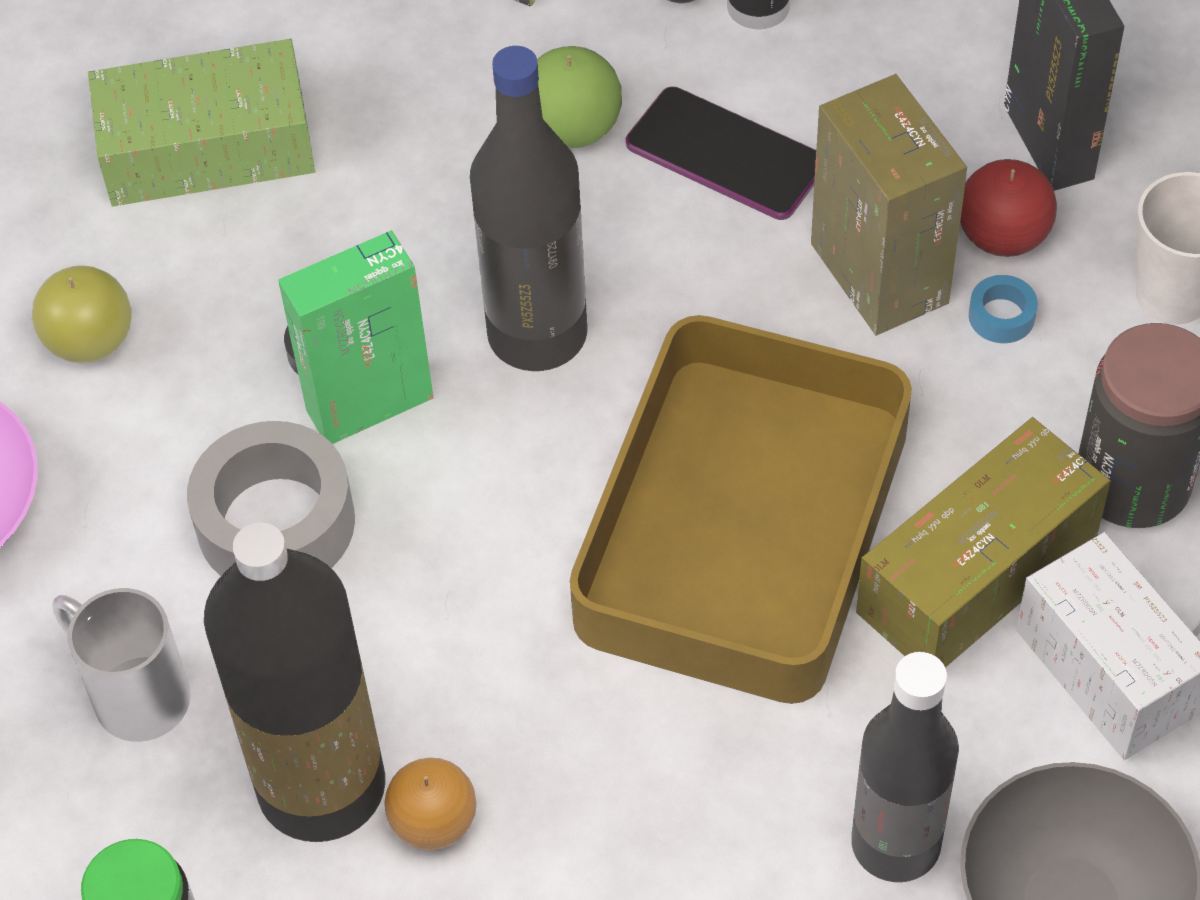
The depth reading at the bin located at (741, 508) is 1.9 m.
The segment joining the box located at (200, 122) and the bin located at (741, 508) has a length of 0.5 m.
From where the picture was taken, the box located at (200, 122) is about 2.1 m away.
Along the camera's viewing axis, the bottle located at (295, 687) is 1.6 m out.
